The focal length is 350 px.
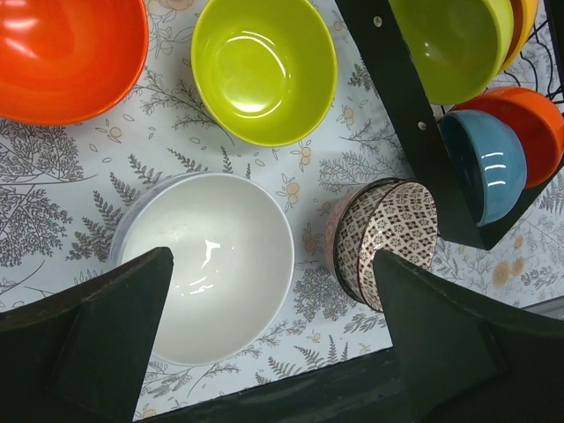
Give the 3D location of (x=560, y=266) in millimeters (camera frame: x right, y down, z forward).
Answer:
(476, 87, 570)

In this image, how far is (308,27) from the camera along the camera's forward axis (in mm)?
260

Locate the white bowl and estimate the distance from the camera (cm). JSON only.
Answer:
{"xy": [207, 264], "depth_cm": 25.9}

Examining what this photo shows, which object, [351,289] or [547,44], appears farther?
[547,44]

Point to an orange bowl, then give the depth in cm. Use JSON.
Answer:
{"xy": [70, 53], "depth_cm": 21.2}

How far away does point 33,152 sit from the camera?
232 mm

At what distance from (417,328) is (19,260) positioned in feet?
0.850

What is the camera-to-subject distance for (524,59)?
0.418 m

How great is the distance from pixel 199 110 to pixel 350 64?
0.155 meters

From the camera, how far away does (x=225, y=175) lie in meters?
0.202

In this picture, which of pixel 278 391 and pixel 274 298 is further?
pixel 278 391

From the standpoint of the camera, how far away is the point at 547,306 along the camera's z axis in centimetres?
57.3

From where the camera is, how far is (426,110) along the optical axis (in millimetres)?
298

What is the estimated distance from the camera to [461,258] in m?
0.451

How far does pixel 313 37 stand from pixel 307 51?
1.2 cm

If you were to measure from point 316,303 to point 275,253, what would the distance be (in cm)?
13.8

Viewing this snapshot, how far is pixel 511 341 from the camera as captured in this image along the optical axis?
0.063 meters

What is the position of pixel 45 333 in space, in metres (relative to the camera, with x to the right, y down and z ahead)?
(-0.046, 0.024, 0.069)

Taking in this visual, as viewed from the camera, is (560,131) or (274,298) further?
(560,131)
